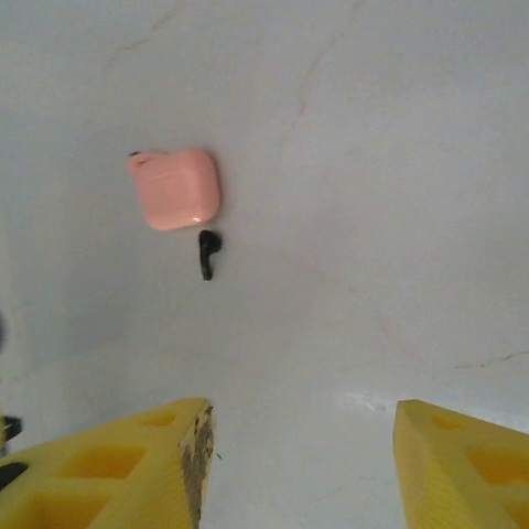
Prompt: Gripper-to-pink rounded box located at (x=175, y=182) alignment offset, please. Report lengths in millimeters. Tell me briefly.
Response: About 74 mm to the left and 2 mm up.

Prompt: How far away along the pointing direction is the pink rounded box from the gripper fingertips? Report lengths in millimeters. Tell me briefly.
Response: 177 mm ahead.

